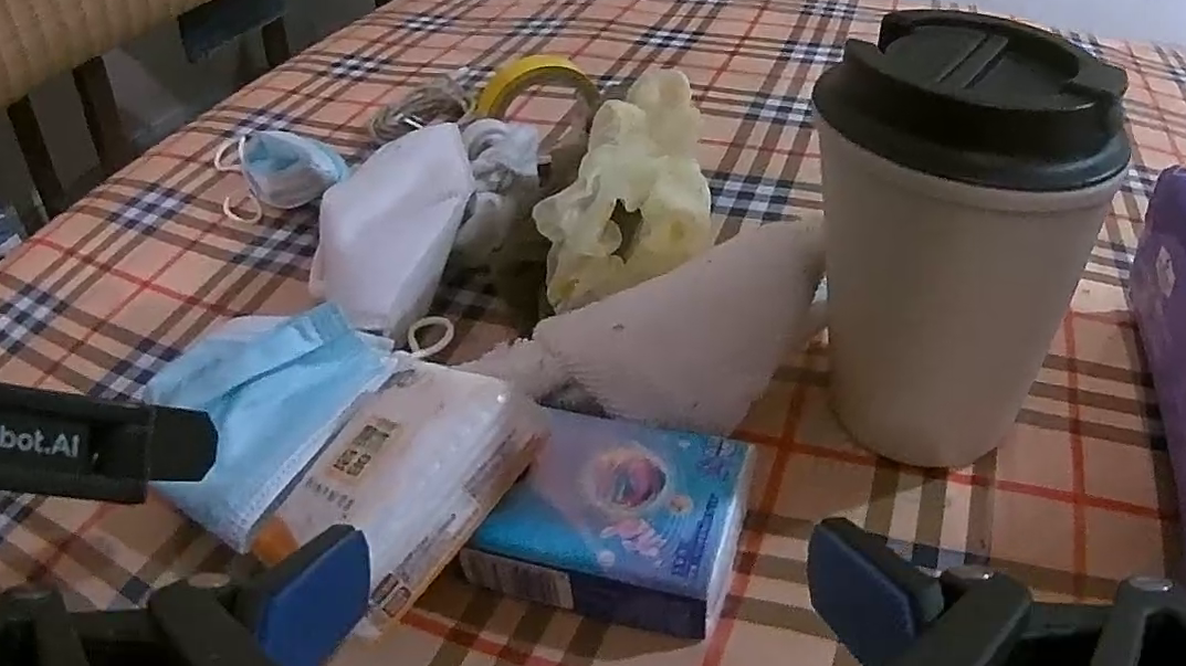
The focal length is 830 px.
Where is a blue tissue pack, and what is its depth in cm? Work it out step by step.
Pixel: (623, 526)
Opposite edges: (505, 495), (736, 544)
Apparent span = sqrt((736 - 505)**2 + (544 - 495)**2) = 236 px
Real span ~ 6.1 cm
Depth = focal length * real span / apparent span = 830 * 6.1 / 236 = 21.5 cm
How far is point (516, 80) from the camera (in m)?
0.372
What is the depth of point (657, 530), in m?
0.202
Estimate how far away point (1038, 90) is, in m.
0.176
